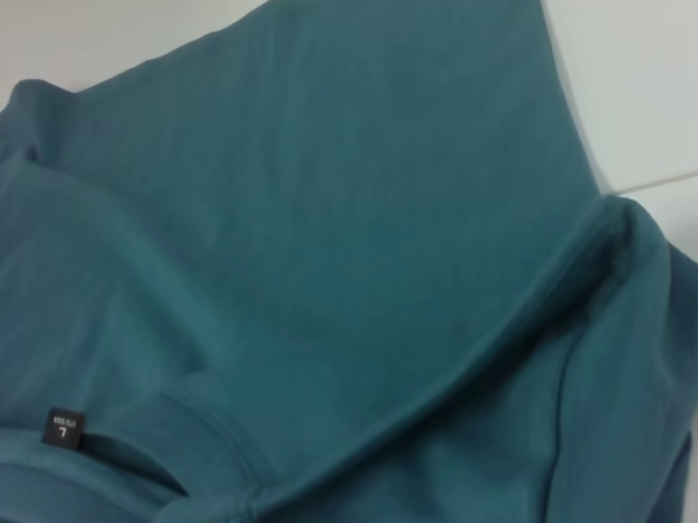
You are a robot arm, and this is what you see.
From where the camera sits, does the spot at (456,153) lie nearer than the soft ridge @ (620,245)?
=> Nope
